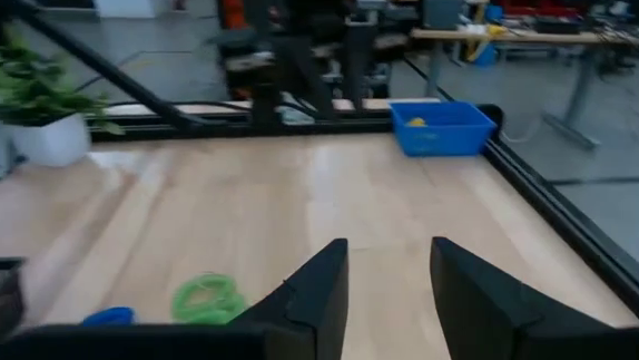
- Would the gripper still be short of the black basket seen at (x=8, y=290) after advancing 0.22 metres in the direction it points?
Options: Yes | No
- No
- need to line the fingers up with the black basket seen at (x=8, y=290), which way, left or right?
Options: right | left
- left
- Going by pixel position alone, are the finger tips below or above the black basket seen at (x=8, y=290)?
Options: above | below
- above
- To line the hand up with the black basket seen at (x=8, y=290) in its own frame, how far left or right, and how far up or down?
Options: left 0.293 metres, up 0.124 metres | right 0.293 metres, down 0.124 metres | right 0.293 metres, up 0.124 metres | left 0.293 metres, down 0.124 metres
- left 0.293 metres, down 0.124 metres
